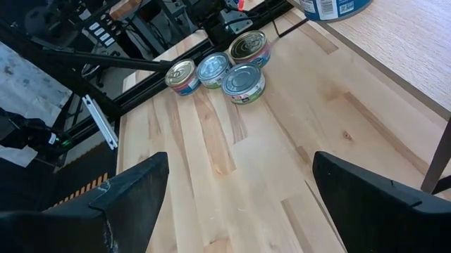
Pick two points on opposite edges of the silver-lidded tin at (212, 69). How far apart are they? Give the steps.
True size ~ 8.5 cm
Edges: (204, 85), (221, 53)
Size in the image = sqrt((221 - 204)**2 + (85 - 53)**2) = 36 px
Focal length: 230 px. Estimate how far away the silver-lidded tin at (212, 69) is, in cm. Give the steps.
Depth = focal length * true size / size in the image = 230 * 8.5 / 36 = 54.3 cm
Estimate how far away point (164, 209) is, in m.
0.407
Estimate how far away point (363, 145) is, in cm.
31.2
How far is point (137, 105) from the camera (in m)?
0.645
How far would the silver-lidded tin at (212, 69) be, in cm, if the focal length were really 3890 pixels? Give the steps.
Depth = focal length * true size / size in the image = 3890 * 8.5 / 36 = 918.5 cm
